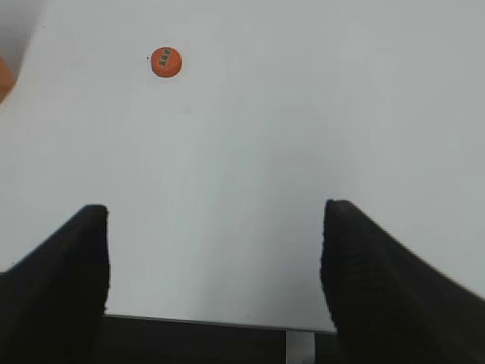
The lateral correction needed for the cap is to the left.
